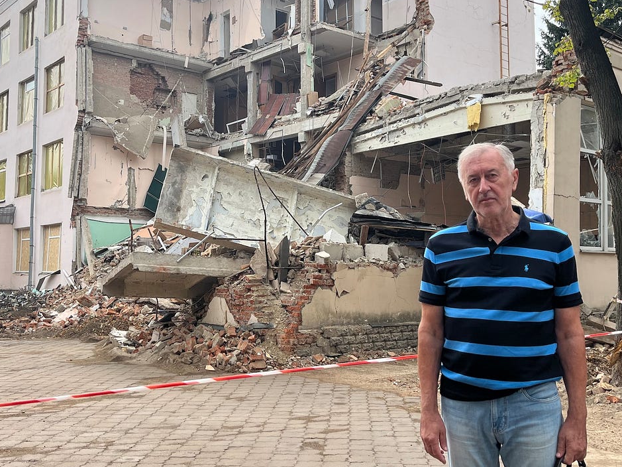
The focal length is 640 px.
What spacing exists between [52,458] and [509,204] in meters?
4.29

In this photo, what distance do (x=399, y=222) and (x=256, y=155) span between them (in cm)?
1134

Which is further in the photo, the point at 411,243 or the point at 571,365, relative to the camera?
the point at 411,243

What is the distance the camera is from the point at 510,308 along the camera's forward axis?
2.44 metres

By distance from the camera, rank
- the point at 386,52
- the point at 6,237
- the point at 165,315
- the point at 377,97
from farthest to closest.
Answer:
1. the point at 6,237
2. the point at 386,52
3. the point at 377,97
4. the point at 165,315

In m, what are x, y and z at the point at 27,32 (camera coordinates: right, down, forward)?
(-11.88, -8.44, 25.87)

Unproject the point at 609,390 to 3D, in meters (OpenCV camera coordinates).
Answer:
(3.31, 1.73, 7.54)

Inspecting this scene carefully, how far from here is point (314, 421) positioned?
6520mm

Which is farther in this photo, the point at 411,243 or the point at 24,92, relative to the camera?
the point at 24,92

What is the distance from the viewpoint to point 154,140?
24.5m

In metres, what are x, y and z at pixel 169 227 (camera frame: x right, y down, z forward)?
(-2.43, -0.11, 10.90)

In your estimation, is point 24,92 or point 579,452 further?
point 24,92

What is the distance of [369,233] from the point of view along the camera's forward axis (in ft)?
40.7

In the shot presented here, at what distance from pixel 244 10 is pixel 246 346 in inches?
738

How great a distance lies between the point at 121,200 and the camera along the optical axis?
23.4 metres

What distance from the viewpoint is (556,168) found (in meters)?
11.2

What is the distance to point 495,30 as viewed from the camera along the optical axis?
78.5ft

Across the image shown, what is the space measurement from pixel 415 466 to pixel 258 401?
2.84 meters

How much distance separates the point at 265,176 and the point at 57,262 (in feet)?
46.2

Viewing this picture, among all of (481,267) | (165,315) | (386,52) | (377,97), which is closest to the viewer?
(481,267)

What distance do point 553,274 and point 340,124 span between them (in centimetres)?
1461

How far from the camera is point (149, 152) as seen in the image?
24.3 metres

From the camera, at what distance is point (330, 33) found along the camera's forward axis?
21.9 metres
